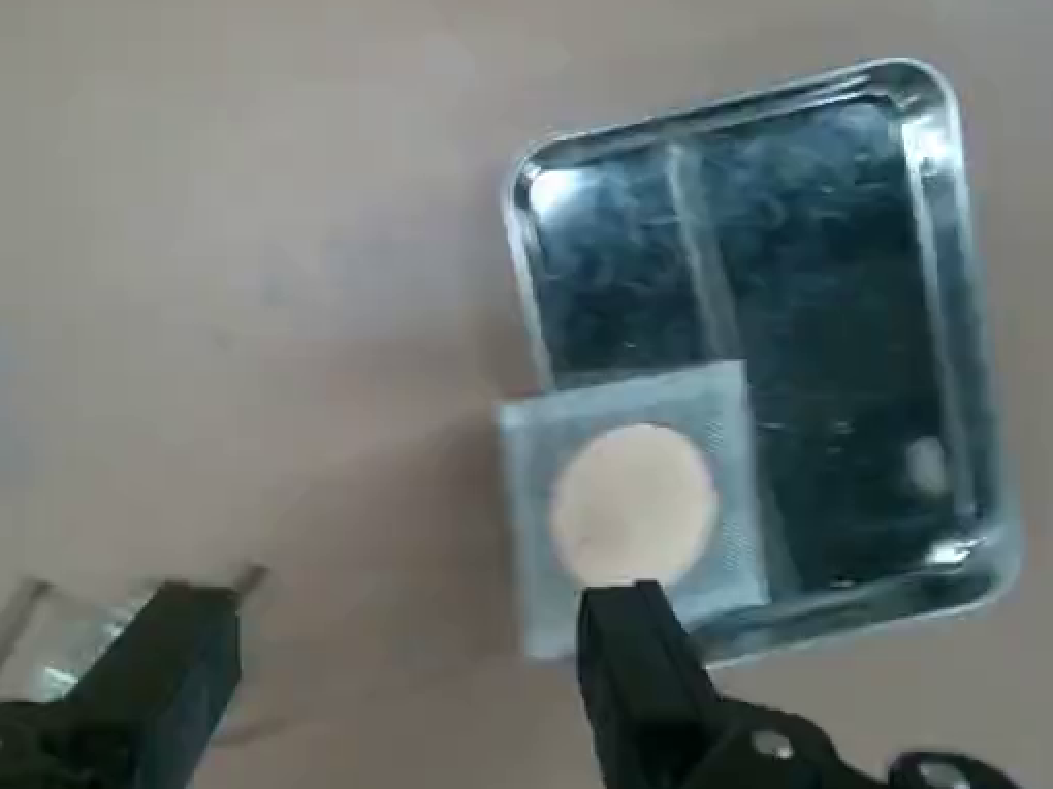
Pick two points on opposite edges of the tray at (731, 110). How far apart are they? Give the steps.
Real size: about 26.1 cm
Edges: (717, 101), (831, 632)
Apparent size = sqrt((831 - 717)^2 + (632 - 101)^2) = 543 px
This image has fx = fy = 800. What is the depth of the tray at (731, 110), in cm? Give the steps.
Distance = focal length * real size / apparent size = 800 * 26.1 / 543 = 38.5 cm
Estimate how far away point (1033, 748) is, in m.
0.415
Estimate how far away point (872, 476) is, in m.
0.394
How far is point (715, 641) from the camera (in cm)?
39.4
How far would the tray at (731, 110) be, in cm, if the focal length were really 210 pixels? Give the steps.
Distance = focal length * real size / apparent size = 210 * 26.1 / 543 = 10.1 cm
